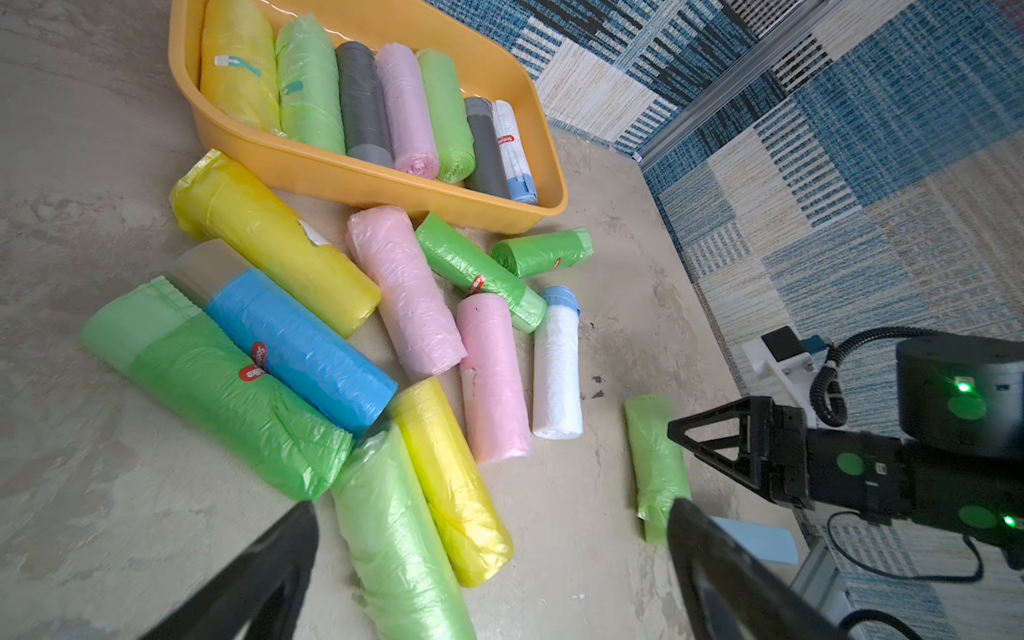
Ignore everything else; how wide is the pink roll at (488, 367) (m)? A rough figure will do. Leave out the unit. 0.05
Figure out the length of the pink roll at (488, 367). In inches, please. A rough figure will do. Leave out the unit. 5
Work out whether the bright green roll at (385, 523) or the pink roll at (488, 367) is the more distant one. pink roll
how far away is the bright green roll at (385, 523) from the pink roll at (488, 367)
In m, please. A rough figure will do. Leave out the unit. 0.13
